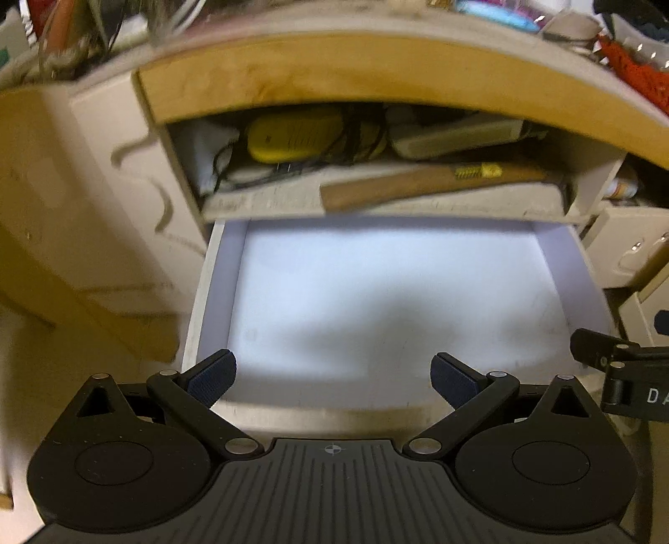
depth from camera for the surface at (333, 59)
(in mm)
Roughly 155 mm.
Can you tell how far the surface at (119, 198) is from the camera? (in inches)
Approximately 9 in.
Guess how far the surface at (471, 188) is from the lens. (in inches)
12 in from the camera.
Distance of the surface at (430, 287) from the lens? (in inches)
Depth: 13 in.
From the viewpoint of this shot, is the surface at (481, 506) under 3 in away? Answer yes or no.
yes
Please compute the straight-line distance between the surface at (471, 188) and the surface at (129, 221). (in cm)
36 cm or so.
